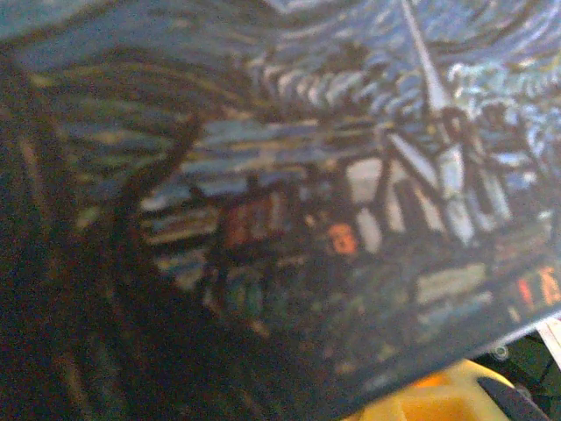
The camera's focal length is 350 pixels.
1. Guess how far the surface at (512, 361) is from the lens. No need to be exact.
Estimated at 16 cm.
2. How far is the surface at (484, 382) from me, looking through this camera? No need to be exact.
That's 6 cm.
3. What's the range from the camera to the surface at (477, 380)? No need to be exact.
It's roughly 7 cm from the lens.
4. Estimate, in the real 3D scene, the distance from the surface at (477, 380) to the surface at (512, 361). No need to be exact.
My estimate is 12 cm.
